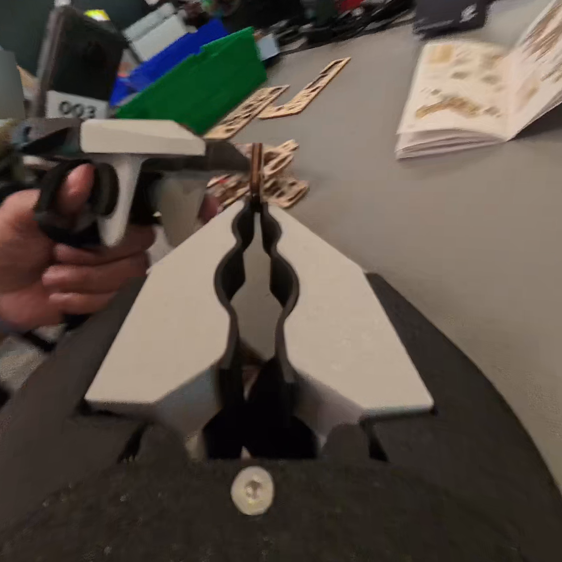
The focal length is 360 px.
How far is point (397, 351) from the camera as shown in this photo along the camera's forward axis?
0.255ft

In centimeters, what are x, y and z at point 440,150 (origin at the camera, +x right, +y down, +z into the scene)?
(14.3, -12.0, 32.2)

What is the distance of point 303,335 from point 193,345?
0.078 feet

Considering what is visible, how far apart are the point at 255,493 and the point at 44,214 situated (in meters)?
0.180

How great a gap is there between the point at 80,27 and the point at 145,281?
0.214 meters

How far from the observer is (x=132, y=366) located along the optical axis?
7.2 cm

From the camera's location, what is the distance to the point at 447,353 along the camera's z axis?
0.257 ft

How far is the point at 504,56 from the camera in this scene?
14.27 inches

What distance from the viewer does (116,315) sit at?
8.2 centimetres

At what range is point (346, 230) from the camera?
1.026ft

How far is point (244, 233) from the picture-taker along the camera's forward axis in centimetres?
12.1

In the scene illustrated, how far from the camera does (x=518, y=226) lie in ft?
0.792

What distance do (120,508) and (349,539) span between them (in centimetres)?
3.0

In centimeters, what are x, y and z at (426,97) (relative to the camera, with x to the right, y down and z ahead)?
(13.9, -17.8, 33.5)

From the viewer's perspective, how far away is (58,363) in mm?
72

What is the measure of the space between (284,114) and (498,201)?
38.5 centimetres

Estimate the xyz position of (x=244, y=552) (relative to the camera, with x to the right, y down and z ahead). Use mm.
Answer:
(-5, 33, 48)
